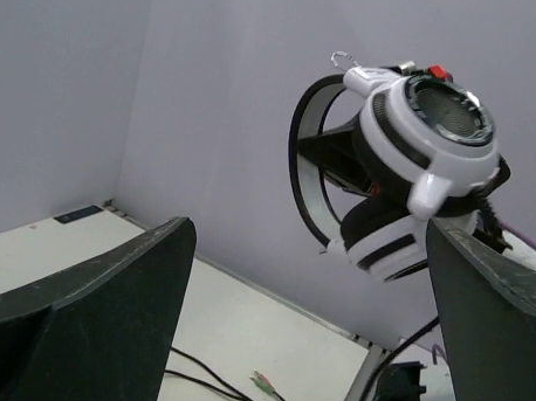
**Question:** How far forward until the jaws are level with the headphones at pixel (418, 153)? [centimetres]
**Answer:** around 10.1 cm

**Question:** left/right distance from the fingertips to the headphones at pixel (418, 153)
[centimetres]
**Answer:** right: 6.0 cm

